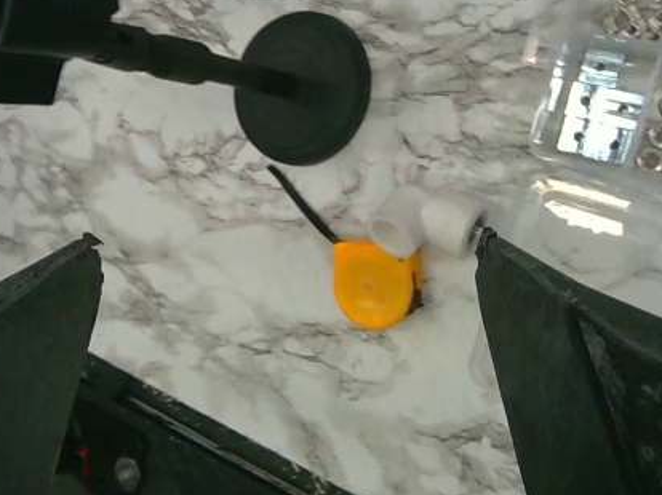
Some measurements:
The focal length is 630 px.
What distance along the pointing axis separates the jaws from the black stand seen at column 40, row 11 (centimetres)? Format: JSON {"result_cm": 11.4}
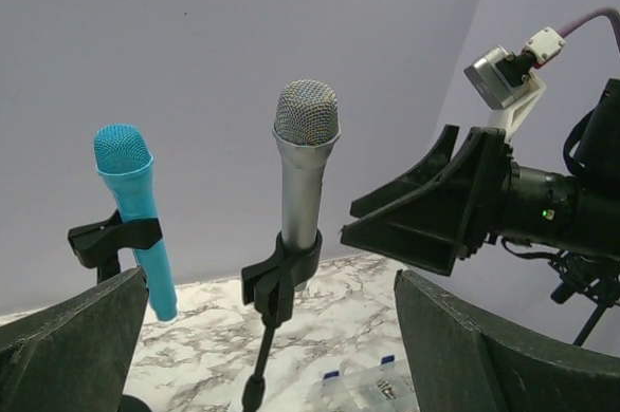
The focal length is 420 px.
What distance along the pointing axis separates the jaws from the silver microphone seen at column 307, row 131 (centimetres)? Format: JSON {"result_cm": 15.4}
